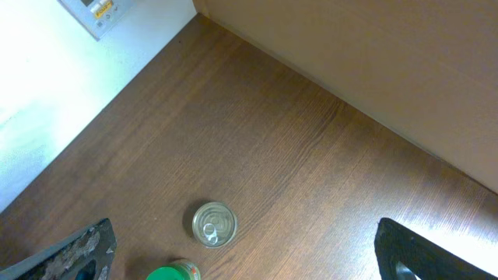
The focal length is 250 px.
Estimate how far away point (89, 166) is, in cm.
52.0
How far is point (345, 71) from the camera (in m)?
0.447
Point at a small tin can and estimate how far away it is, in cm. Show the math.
Location: (215, 225)
Edge pixels: (199, 209), (230, 240)
Span in pixels = √((230 - 199)² + (240 - 209)²) = 44 px
Actual span ≈ 7.6 cm
Depth = focal length × actual span / span in pixels = 250 × 7.6 / 44 = 43.2 cm
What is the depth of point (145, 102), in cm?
55.5
